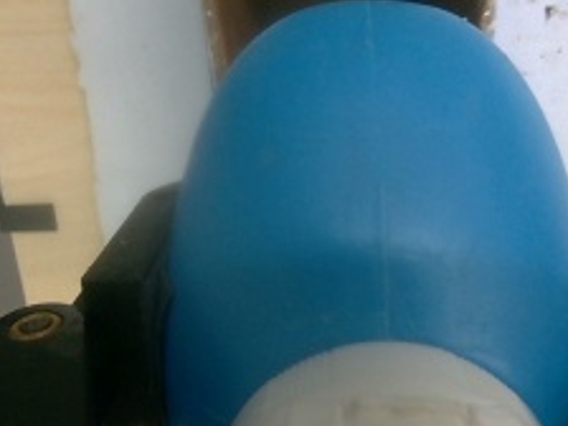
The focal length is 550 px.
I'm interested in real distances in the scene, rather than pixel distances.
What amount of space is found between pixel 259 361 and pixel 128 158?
0.341m

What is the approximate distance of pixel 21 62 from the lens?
382 millimetres

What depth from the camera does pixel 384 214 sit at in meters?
0.068

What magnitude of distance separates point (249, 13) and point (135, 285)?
225 millimetres

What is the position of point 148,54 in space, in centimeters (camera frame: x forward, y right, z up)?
(36.5, -9.1, 10.6)

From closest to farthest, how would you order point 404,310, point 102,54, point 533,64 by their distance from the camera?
1. point 404,310
2. point 533,64
3. point 102,54

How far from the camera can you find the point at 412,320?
0.065 metres

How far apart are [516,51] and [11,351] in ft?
1.136

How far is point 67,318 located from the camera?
0.071 meters

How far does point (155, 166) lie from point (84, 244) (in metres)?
0.088

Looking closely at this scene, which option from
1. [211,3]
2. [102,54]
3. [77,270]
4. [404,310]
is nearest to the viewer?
[404,310]

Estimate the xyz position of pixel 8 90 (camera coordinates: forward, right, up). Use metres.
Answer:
(0.389, -0.195, 0.088)

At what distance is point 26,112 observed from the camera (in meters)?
0.392

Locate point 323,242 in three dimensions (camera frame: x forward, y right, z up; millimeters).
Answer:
(68, 5, -4)

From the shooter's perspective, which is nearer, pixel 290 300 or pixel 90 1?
pixel 290 300

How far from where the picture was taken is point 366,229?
0.068m

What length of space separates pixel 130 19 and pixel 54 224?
0.537 ft

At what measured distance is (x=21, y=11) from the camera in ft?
1.217

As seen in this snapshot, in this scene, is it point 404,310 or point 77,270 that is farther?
point 77,270

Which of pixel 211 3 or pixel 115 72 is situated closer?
pixel 211 3

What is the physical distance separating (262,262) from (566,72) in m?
0.338

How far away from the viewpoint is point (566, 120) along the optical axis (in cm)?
34.7

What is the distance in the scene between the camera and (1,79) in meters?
0.388
